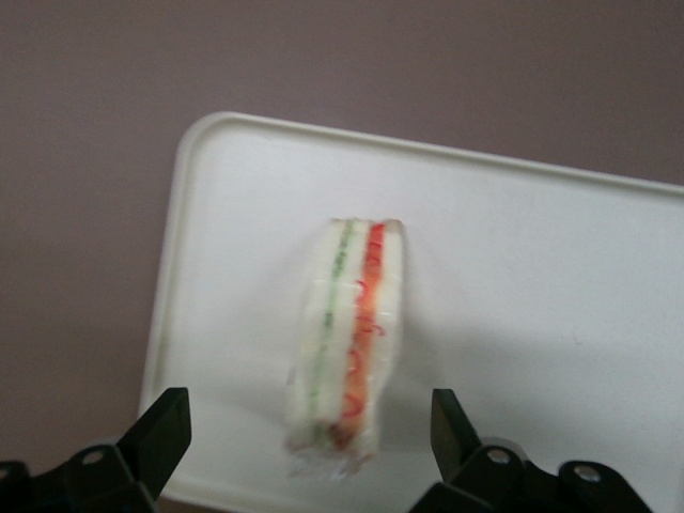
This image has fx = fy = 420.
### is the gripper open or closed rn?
It's open, with a wide gap between the two black fingers.

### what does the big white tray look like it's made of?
probably plastic

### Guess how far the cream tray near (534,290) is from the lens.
27.2 centimeters

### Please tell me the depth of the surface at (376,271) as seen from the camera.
24.3 centimeters

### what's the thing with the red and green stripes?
a wrapped sandwich

